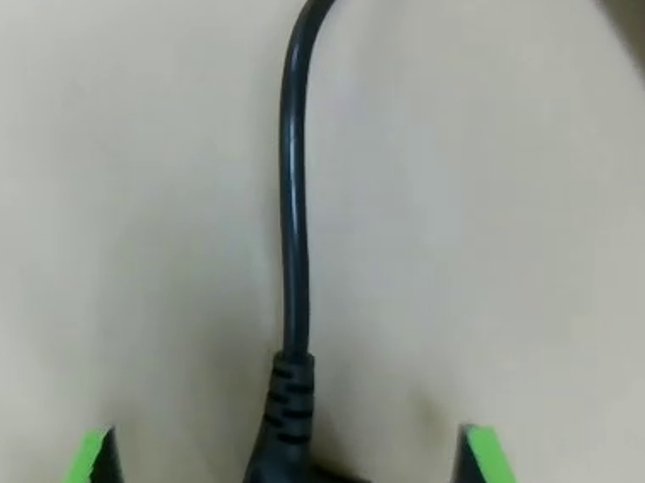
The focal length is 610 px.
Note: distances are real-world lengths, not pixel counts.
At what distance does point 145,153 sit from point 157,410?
3.02 inches

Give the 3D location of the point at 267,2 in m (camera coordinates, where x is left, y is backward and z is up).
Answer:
(0.017, -0.187, 0.077)

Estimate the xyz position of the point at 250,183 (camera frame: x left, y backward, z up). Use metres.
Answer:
(0.021, -0.181, 0.017)

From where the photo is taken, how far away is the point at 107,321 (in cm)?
17.1

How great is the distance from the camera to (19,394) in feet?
0.540

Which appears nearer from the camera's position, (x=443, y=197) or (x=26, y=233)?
(x=26, y=233)

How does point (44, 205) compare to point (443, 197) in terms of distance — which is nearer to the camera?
point (44, 205)

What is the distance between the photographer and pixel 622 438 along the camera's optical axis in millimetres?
196

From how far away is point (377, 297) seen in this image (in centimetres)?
18.5

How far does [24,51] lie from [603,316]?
21.1 cm

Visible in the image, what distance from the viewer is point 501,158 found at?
0.195 m

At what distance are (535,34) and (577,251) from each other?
7.7 cm

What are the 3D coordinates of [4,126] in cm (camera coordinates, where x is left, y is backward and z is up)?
(9.7, -17.0, 3.7)

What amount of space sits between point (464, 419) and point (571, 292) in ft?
0.184

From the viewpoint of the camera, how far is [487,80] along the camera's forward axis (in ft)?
0.646

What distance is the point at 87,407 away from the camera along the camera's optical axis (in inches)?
6.61

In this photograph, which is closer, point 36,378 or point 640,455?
point 36,378

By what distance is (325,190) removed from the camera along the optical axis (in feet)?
0.607

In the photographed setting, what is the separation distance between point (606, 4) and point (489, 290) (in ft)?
0.402

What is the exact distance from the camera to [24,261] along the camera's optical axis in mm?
168
